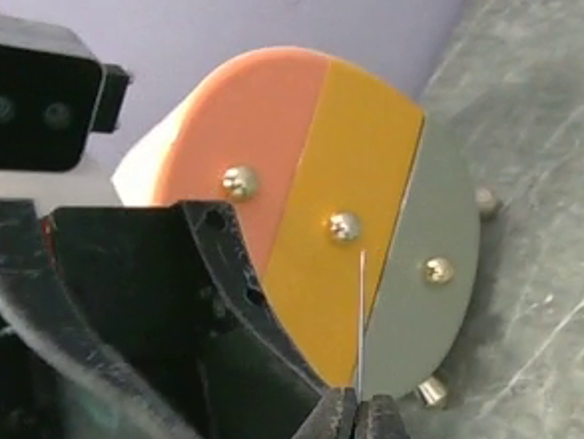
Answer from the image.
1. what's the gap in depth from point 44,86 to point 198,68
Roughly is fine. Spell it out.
four hundred ninety-seven millimetres
